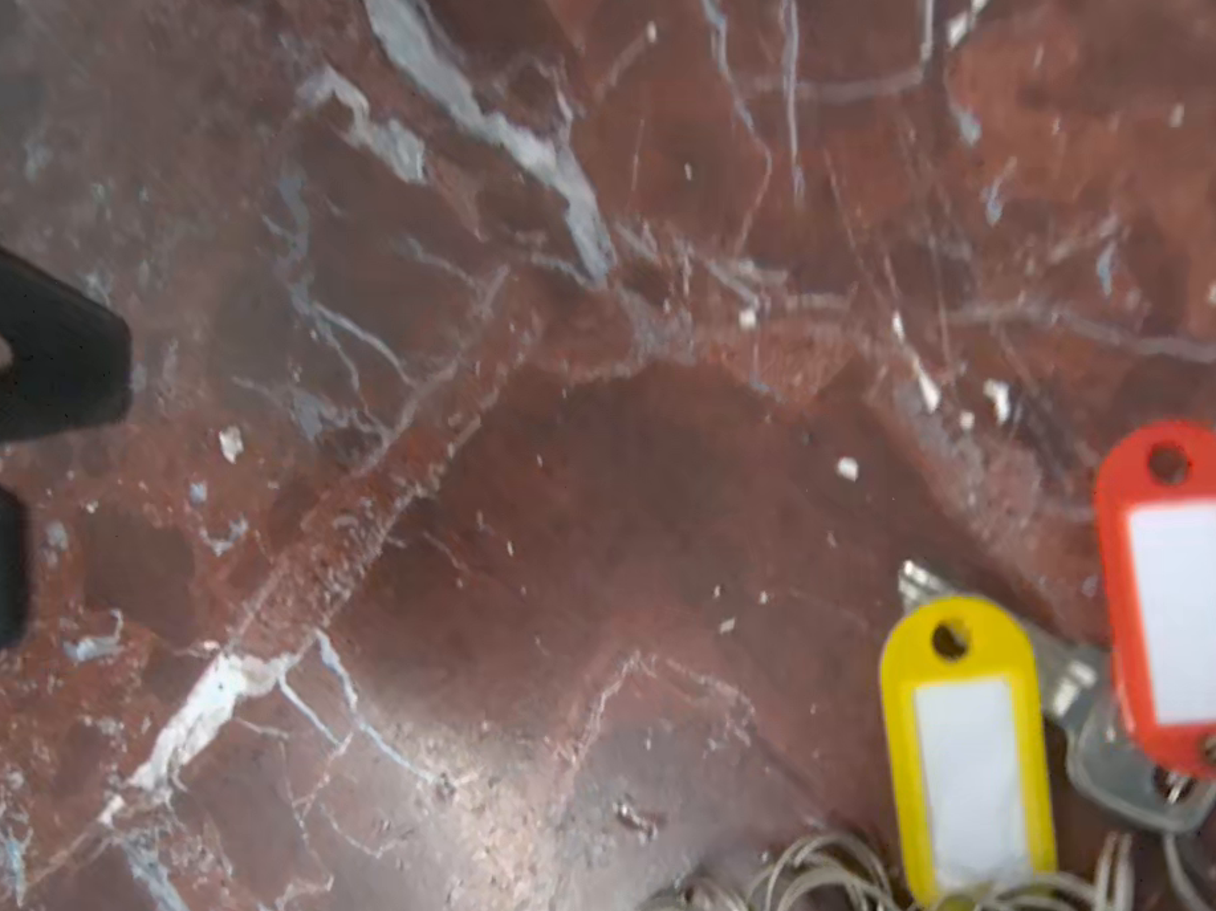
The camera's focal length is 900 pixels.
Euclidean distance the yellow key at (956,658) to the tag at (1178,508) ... 3.8 centimetres.
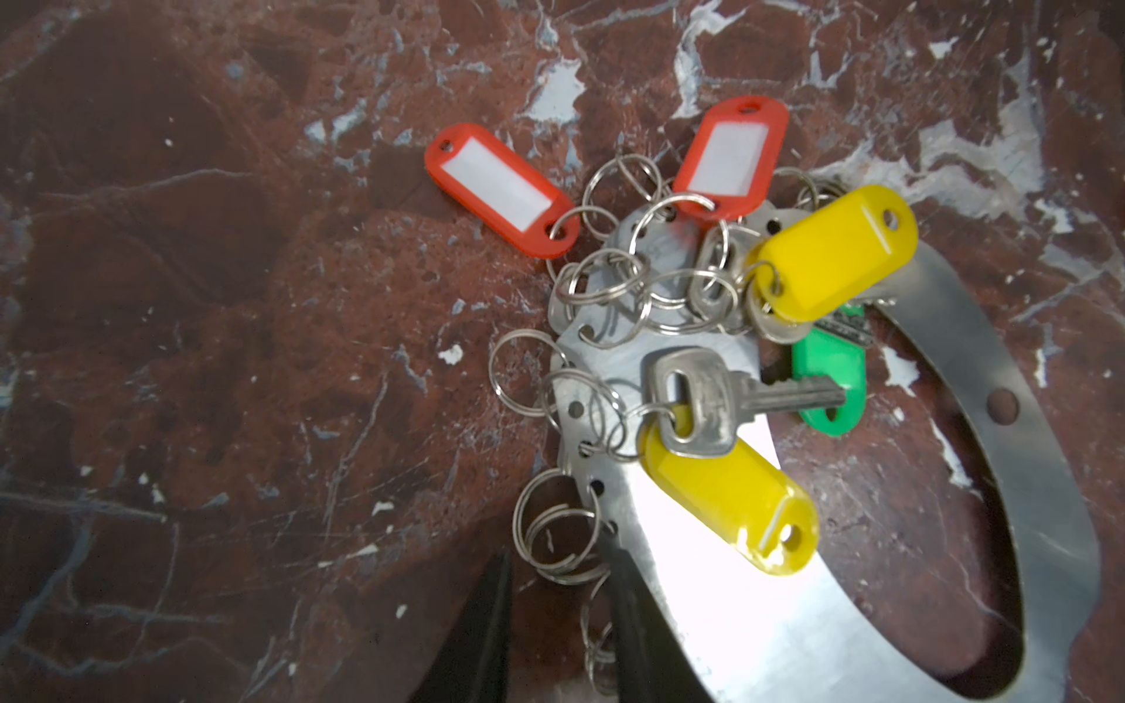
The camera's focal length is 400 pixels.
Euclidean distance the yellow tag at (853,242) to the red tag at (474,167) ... 10.1 centimetres.
